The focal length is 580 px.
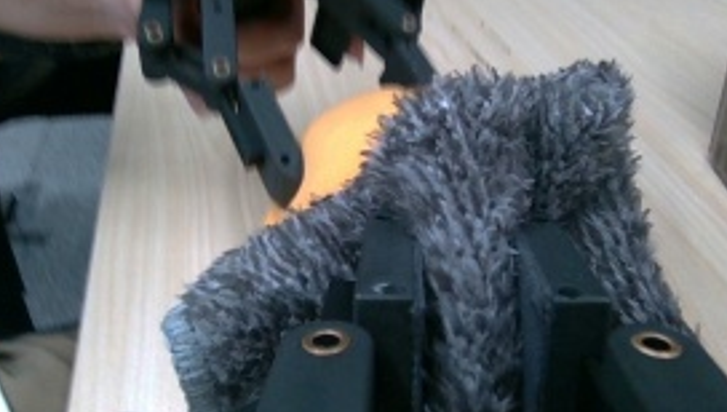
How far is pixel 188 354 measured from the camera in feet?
0.281

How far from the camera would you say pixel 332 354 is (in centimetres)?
6.5

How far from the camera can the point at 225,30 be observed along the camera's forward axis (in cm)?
19.0

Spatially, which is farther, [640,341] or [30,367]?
[30,367]

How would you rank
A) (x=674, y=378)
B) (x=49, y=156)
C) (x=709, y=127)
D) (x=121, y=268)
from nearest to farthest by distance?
1. (x=674, y=378)
2. (x=121, y=268)
3. (x=709, y=127)
4. (x=49, y=156)

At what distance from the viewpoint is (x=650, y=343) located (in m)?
0.068

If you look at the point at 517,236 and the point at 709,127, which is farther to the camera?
the point at 709,127

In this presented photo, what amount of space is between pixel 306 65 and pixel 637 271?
384 mm

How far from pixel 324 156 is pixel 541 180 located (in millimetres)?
129

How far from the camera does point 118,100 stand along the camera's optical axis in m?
0.430

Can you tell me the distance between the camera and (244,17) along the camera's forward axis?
243mm

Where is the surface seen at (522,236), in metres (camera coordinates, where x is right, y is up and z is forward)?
(0.023, -0.004, 0.083)

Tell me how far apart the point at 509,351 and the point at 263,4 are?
0.680 ft

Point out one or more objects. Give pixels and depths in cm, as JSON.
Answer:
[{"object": "shaggy grey fabric cloth", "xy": [501, 177], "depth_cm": 8.3}]

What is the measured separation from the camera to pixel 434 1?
0.516 m

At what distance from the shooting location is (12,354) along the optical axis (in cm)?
36.7

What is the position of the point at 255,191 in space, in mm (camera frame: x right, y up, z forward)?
(-62, 8, 340)

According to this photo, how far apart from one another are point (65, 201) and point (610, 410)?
60.61 inches
